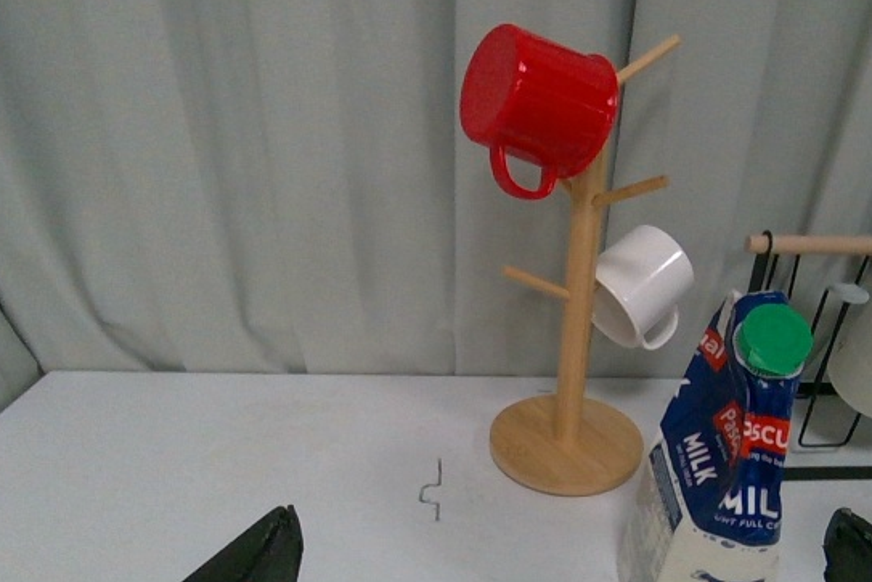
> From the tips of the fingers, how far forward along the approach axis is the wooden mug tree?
34.4 cm.
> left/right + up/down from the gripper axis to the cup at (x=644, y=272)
Right by 10.0 cm and down by 9.5 cm.
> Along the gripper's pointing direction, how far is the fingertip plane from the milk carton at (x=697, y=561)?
15.0 cm.
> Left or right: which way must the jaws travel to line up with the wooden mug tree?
Right.
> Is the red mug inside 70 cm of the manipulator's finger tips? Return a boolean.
True
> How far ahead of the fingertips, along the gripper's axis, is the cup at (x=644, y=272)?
35.7 cm.
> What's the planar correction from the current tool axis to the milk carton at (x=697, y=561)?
Right by 9.2 cm and down by 16.6 cm.
